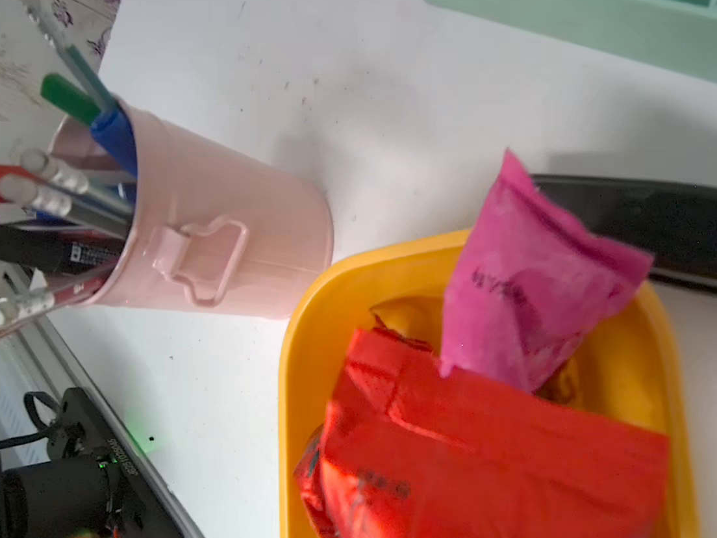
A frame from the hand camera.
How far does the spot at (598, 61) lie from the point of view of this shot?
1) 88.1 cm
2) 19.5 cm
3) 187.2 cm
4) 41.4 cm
2
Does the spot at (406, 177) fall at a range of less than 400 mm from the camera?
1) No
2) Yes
2
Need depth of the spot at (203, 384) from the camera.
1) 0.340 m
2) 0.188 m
1
